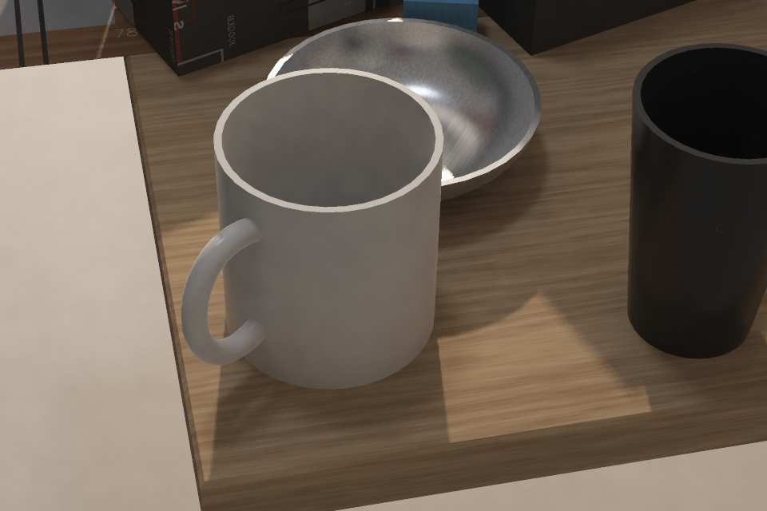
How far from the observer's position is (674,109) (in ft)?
2.141

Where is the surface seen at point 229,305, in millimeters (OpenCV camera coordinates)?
(-62, 20, 662)

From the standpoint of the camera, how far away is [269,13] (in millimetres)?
813

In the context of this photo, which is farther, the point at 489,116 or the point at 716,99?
the point at 489,116

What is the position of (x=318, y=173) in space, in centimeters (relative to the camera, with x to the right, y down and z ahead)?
(-2.7, -3.4, 68.9)

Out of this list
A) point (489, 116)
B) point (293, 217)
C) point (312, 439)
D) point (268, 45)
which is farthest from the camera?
point (268, 45)

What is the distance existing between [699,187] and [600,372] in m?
0.101

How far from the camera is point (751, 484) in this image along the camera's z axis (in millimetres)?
1418

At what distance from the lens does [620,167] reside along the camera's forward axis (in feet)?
2.498

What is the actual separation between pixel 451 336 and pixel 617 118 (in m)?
0.170

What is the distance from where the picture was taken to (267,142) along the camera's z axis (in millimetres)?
667

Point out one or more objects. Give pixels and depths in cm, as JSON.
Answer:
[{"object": "mug", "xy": [322, 262], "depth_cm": 60.9}]

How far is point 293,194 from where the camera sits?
69.3 cm

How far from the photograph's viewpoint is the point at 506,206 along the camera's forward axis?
2.428ft

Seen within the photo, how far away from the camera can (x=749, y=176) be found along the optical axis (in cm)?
59.2

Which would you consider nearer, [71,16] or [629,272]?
[629,272]

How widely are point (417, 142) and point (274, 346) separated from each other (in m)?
0.099

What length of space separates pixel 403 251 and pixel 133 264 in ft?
3.344
